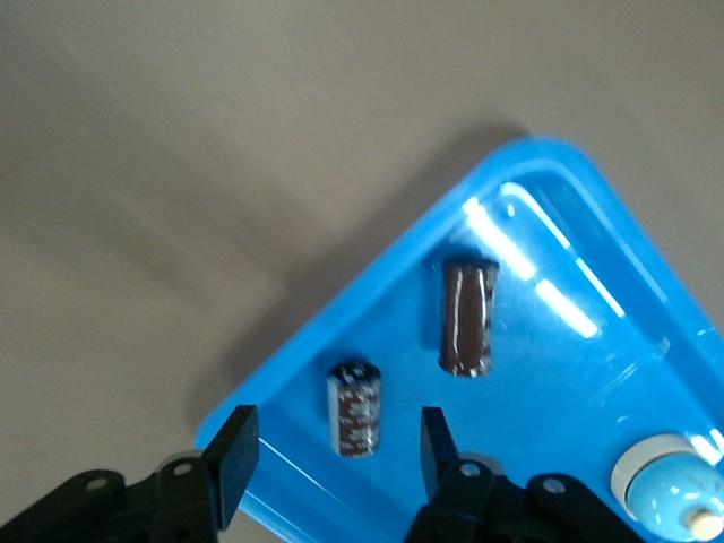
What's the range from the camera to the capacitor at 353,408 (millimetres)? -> 234 millimetres
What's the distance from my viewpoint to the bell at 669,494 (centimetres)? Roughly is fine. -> 26 centimetres
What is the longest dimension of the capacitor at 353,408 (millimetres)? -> 53 millimetres
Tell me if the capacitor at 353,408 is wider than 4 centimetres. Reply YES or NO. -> NO
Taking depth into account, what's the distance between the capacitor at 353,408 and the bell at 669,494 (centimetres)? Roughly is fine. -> 20 centimetres
